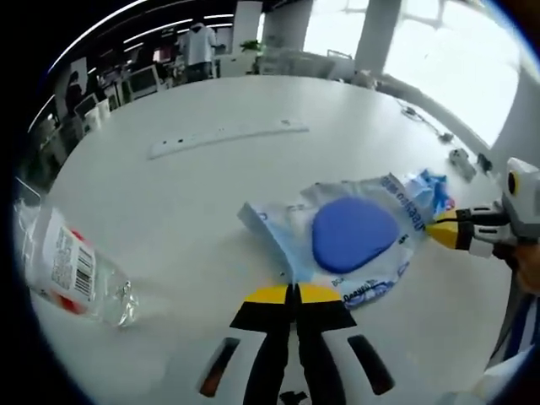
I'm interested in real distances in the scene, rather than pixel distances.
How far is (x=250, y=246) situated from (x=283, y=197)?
71 millimetres

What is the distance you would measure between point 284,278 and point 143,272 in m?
0.135

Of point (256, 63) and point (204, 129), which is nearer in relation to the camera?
point (204, 129)

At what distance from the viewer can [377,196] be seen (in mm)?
206

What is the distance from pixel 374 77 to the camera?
4.539ft

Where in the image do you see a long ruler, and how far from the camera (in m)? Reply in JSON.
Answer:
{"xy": [228, 137], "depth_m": 0.267}

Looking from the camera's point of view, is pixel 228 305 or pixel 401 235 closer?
pixel 228 305

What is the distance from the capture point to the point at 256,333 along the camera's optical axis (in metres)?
0.062

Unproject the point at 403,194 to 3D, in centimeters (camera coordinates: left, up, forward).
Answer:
(-15.5, 1.9, 20.2)

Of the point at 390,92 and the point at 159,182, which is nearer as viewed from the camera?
the point at 159,182

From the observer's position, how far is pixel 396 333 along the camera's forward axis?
0.374 feet

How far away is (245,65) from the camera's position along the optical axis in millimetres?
2067

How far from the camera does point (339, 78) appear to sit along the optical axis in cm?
152.7

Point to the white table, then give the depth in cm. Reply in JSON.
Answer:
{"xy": [211, 194], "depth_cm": 18.9}

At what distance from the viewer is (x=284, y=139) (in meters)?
0.280

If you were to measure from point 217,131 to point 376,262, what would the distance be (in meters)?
0.310

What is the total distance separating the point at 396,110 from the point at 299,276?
92.1 centimetres

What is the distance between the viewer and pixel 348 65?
1516mm

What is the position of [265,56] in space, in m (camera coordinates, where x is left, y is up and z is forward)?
(0.328, 2.230, 1.917)

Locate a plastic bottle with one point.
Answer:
(67, 270)
